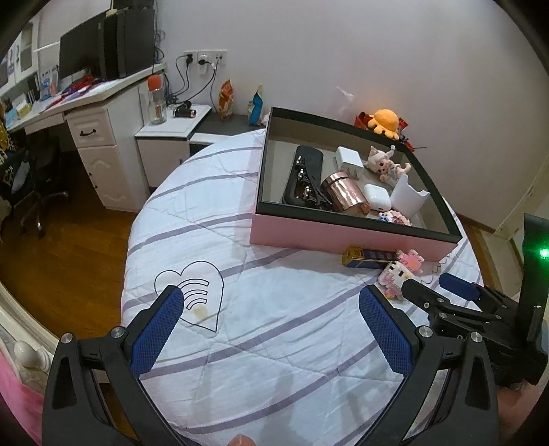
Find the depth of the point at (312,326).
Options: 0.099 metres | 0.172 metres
0.172 metres
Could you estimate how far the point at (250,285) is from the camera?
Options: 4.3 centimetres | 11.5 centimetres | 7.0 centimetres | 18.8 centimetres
18.8 centimetres
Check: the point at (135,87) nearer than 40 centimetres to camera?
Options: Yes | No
No
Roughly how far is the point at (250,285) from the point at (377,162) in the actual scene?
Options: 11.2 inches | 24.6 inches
11.2 inches
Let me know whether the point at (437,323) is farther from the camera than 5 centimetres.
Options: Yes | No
Yes
